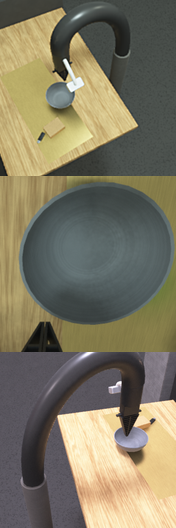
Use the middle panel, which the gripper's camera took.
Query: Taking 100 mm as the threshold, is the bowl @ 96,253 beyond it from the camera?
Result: Yes.
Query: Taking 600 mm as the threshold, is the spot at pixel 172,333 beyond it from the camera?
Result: No.
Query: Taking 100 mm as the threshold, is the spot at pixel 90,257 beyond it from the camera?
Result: Yes.
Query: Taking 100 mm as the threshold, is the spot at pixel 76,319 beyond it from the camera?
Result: Yes.
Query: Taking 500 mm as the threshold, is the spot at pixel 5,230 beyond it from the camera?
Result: No.
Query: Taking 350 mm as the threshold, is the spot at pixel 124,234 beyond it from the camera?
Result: No.
